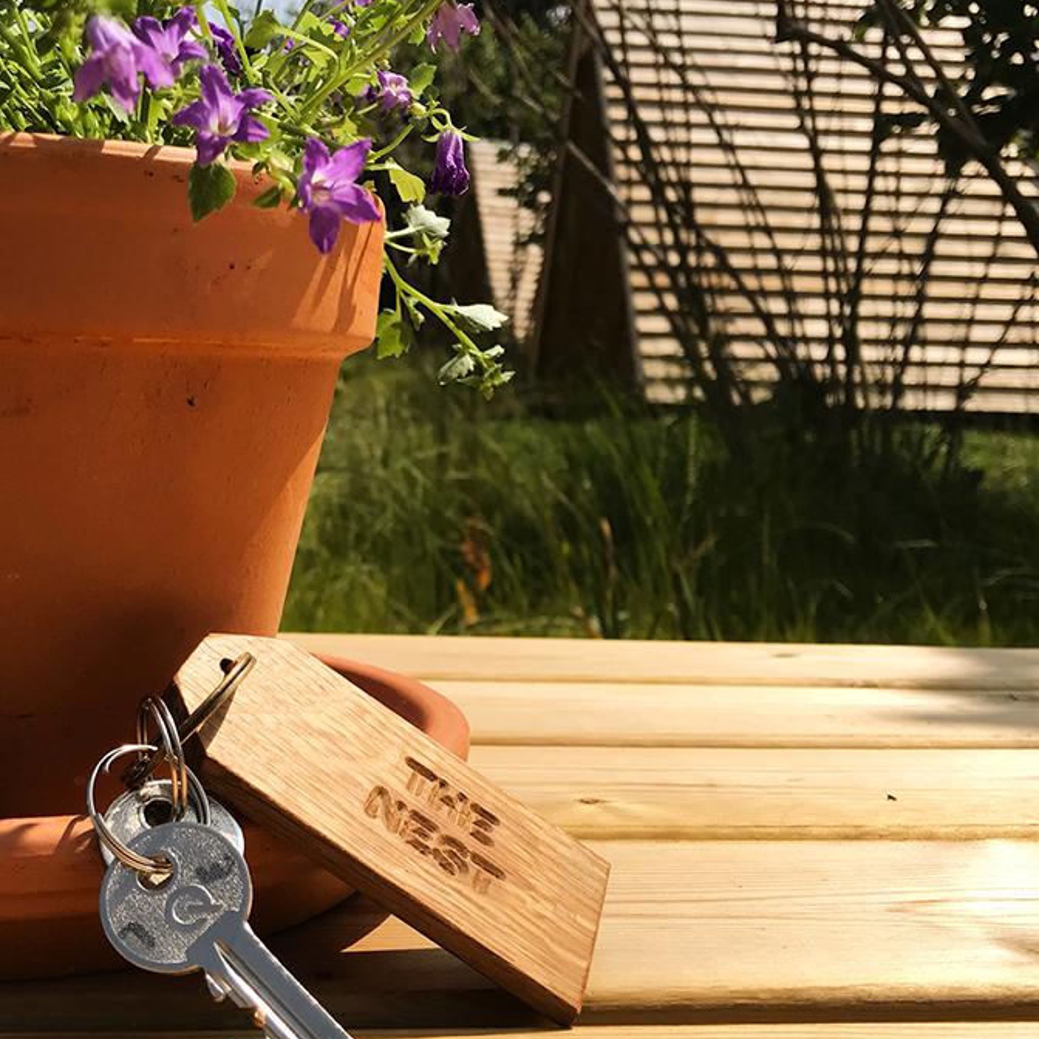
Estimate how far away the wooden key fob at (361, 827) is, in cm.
27.9
